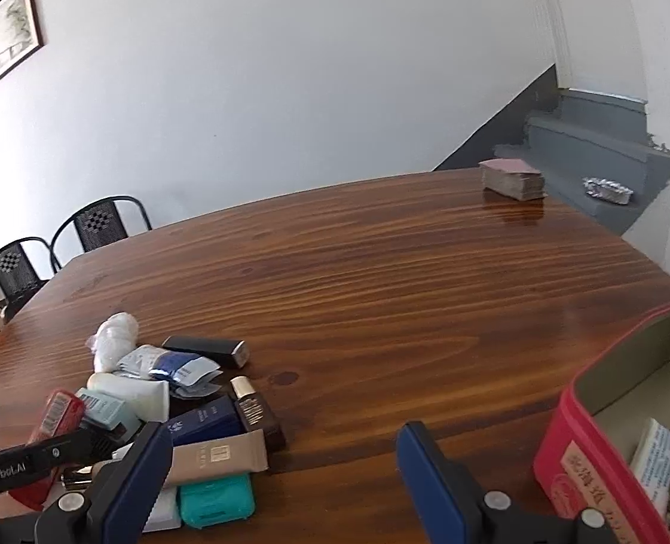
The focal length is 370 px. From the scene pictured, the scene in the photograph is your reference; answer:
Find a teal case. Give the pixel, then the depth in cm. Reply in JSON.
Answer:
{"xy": [217, 498], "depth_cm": 15.3}

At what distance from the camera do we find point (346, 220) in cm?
52.8

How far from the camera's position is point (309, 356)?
0.272m

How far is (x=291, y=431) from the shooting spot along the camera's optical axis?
0.684 feet

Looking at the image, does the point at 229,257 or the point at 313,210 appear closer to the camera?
the point at 229,257

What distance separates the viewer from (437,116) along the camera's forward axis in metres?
1.708

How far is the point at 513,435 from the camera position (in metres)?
0.180

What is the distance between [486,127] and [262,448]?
1.962m

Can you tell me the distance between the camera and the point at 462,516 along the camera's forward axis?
2.55 inches

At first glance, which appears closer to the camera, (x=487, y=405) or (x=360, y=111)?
(x=487, y=405)

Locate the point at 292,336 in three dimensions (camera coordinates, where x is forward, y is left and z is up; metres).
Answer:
(0.299, 0.035, -0.053)

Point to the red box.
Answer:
(614, 513)

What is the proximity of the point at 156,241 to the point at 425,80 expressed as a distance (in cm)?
156.2

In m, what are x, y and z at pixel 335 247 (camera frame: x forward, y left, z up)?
(0.447, -0.001, 0.029)

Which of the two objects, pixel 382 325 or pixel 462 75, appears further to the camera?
pixel 462 75

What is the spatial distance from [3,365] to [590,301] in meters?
0.692

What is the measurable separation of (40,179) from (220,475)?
2522 mm

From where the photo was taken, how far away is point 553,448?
13.4 cm

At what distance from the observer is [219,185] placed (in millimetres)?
1870
